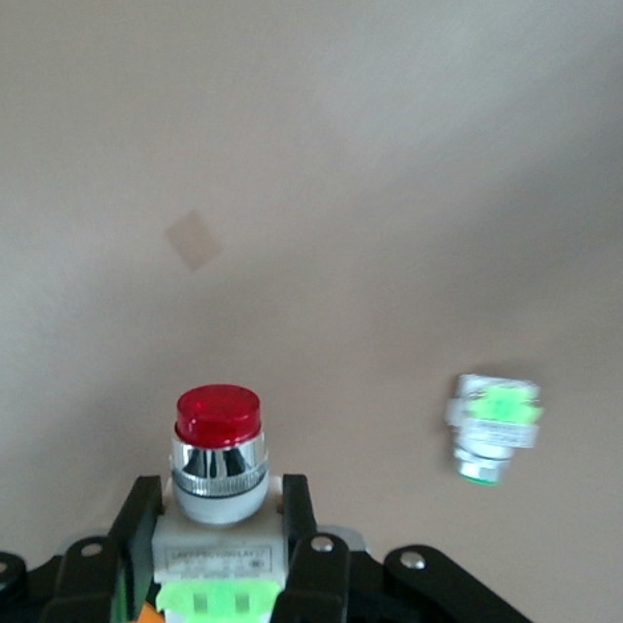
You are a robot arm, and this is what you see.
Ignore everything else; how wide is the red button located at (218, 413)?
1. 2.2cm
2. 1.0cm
1
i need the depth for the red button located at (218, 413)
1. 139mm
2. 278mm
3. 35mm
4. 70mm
1
